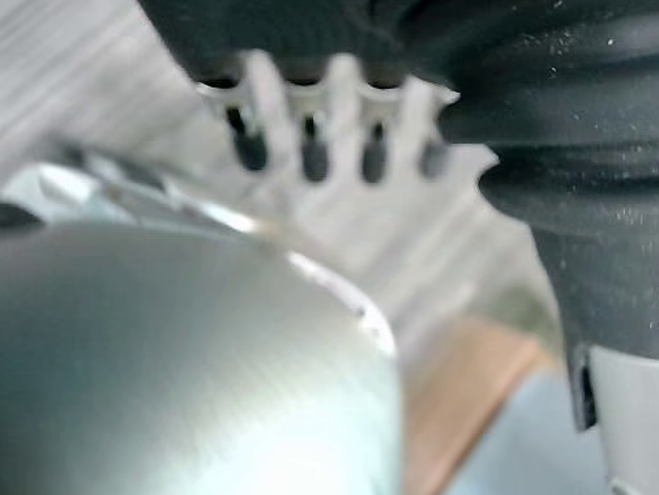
Find the depth of the point at (459, 52).
Options: 5.7 cm | 2.7 cm | 12.3 cm | 26.3 cm
5.7 cm
Has the point at (107, 335) got more than 20 cm of space between it and the camera?
Options: Yes | No
No
Looking at this photo, what's the depth of the point at (329, 385)?
Options: 9.7 cm | 6.9 cm
9.7 cm
